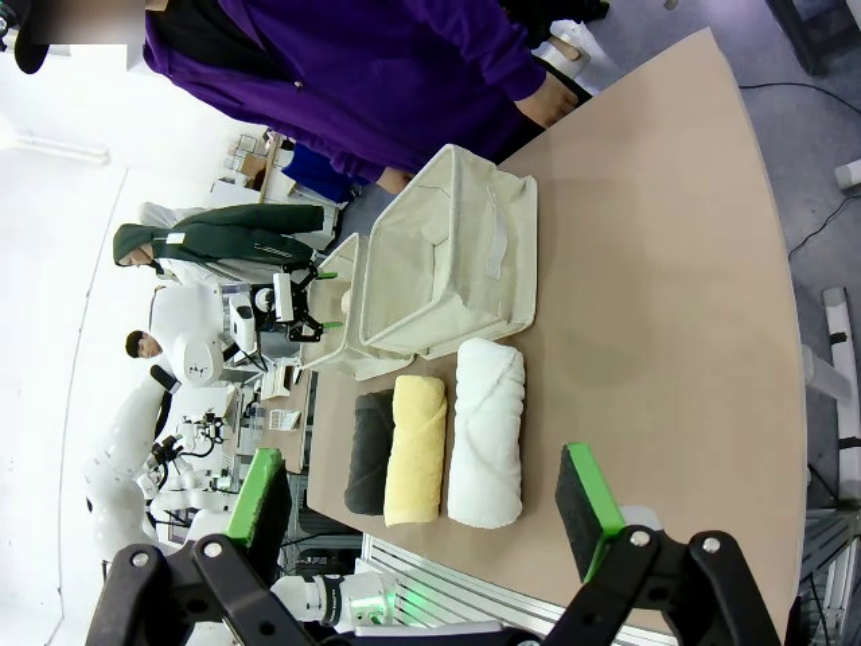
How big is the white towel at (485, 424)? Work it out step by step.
True span ≈ 21.2 cm
Edge pixels: (483, 528), (488, 341)
Span in the image = √((488 - 483)² + (528 - 341)²) = 187 px
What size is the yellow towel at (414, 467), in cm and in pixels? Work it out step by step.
True span ≈ 20.9 cm
Edge pixels: (410, 522), (423, 377)
Span in the image = √((423 - 410)² + (522 - 377)²) = 146 px
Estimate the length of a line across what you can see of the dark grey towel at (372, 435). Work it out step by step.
True span ≈ 20.9 cm
Edge pixels: (363, 513), (377, 393)
Span in the image = √((377 - 363)² + (513 - 393)²) = 121 px
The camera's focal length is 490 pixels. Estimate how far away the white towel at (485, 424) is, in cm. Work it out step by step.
Depth = focal length × true span / span in the image = 490 × 21.2 / 187 = 55.6 cm
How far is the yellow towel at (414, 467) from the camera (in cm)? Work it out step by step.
Depth = focal length × true span / span in the image = 490 × 20.9 / 146 = 70.1 cm
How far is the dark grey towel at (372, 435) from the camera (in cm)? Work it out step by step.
Depth = focal length × true span / span in the image = 490 × 20.9 / 121 = 84.6 cm
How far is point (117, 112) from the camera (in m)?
3.97
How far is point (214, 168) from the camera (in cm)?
475.9
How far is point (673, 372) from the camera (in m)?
0.40
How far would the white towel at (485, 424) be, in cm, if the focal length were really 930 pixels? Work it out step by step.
Depth = focal length × true span / span in the image = 930 × 21.2 / 187 = 105.4 cm
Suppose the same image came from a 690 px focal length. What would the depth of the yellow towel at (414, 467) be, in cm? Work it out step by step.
Depth = focal length × true span / span in the image = 690 × 20.9 / 146 = 98.8 cm
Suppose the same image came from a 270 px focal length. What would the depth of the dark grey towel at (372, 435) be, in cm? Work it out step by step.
Depth = focal length × true span / span in the image = 270 × 20.9 / 121 = 46.6 cm
